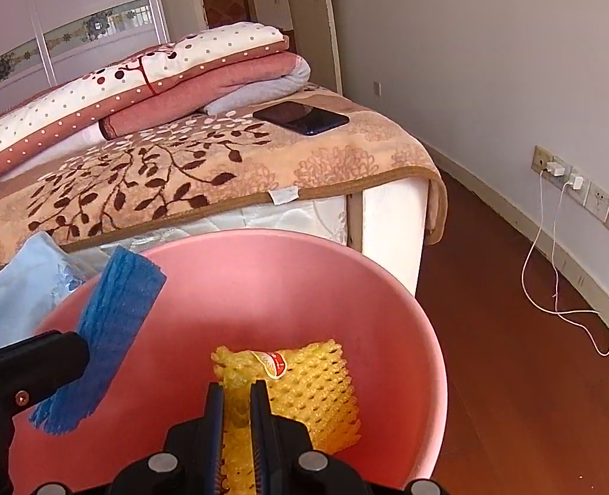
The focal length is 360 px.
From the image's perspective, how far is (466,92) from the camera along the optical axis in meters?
1.285

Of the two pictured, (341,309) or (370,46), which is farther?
(370,46)

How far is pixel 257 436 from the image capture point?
8.4 cm

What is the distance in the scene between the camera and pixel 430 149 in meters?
1.667

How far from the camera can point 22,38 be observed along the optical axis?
1712mm

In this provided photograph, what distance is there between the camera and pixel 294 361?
14.9 cm

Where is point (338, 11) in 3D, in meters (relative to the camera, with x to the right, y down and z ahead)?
(0.313, -1.632, 2.122)

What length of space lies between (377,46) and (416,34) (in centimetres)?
43.8

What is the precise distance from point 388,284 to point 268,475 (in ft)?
0.417

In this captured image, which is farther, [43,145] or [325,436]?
[43,145]

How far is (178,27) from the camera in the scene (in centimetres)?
241.1

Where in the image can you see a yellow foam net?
(312, 391)

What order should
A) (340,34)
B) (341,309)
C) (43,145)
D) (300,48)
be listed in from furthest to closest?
(300,48)
(340,34)
(43,145)
(341,309)

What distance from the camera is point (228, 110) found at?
61.0 cm

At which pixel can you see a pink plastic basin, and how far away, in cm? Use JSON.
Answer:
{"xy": [406, 349], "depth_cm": 16.2}

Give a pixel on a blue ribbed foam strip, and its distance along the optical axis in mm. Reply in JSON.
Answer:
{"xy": [111, 338], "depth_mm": 129}

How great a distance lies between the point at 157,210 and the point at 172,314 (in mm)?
194

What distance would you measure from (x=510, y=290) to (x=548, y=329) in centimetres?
16.2

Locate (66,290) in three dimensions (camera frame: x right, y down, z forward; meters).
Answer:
(-0.181, 0.029, 0.234)

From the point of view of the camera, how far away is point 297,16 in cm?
275.4

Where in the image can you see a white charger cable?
(556, 300)
